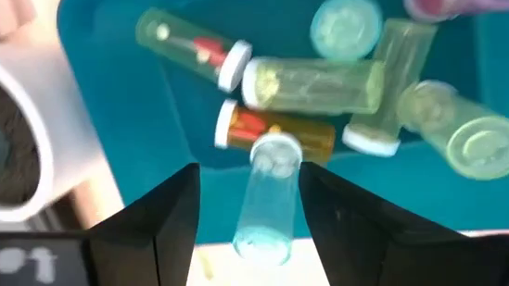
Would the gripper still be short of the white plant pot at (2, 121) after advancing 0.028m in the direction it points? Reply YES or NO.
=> YES
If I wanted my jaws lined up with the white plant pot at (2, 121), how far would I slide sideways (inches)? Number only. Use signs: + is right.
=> -4.9
